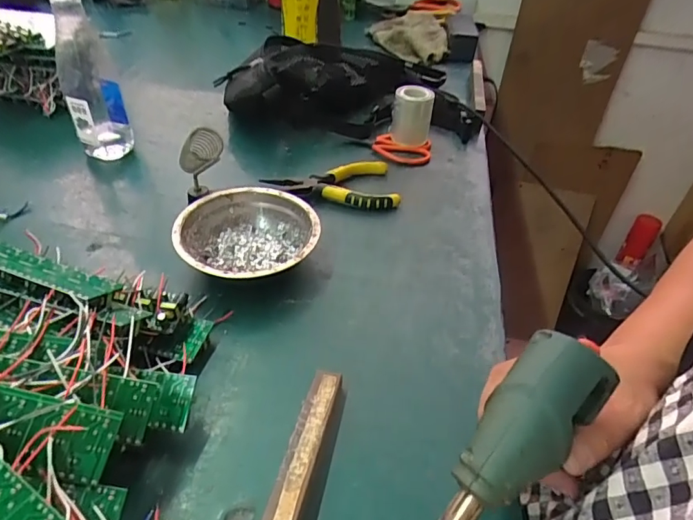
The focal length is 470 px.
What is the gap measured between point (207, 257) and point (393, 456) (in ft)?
0.801

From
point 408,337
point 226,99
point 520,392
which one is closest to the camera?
point 520,392

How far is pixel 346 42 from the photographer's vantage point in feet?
2.562

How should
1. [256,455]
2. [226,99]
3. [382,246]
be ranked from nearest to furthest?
[256,455], [382,246], [226,99]

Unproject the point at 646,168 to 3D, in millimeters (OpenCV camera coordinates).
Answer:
(668, -205, 1056)

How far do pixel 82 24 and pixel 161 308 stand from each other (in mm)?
349

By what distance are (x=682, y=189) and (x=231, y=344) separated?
114.1 cm

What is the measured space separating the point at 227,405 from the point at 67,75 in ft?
1.337

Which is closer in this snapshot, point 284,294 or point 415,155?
point 284,294

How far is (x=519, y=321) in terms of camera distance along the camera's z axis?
1269mm

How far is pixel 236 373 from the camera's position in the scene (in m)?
0.362

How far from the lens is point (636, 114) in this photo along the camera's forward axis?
0.985 metres

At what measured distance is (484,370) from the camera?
1.208 feet

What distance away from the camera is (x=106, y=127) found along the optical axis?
0.580 meters

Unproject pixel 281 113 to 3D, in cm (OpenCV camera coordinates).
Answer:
(-8.1, -18.2, 58.6)

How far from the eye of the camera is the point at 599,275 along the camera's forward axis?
111.6 centimetres

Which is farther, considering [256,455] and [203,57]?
[203,57]

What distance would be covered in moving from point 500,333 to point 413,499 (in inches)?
6.24

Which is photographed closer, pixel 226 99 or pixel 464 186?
pixel 464 186

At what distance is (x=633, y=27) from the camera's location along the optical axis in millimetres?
879

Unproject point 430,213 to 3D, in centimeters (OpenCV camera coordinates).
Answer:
(9.1, -5.1, 51.4)

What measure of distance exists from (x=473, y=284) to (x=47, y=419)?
34.2 centimetres

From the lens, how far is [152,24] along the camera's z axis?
100.7 centimetres
